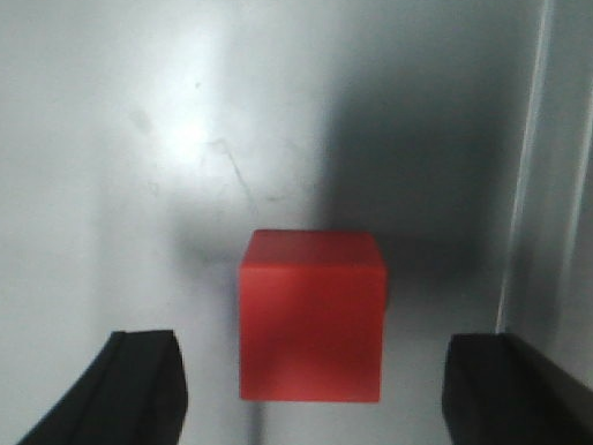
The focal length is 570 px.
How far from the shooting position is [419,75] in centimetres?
15.7

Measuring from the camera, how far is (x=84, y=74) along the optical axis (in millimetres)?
163

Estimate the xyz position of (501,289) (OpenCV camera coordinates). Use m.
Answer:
(0.061, 0.020, 0.171)

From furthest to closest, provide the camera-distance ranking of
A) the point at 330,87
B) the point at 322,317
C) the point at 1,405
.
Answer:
the point at 1,405, the point at 330,87, the point at 322,317

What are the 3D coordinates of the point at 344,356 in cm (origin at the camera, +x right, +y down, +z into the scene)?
(1.2, 3.3, 14.0)

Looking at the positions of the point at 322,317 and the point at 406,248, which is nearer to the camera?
the point at 322,317

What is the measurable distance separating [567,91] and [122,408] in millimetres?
137

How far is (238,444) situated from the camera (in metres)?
0.191

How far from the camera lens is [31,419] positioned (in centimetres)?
19.4

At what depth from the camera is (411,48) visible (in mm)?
156

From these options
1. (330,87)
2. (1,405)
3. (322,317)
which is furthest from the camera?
(1,405)

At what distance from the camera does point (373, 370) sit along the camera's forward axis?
0.459 feet

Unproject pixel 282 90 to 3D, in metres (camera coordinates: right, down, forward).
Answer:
(-0.004, -0.037, 0.161)

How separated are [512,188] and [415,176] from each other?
0.091ft

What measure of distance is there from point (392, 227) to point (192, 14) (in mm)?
82

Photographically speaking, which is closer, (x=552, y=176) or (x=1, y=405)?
(x=552, y=176)

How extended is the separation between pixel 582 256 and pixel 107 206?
142 mm

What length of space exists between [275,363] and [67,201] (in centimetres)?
8.2

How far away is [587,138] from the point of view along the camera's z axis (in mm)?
153

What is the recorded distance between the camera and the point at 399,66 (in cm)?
15.7

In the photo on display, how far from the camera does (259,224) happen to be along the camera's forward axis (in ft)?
0.561

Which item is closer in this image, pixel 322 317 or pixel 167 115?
pixel 322 317
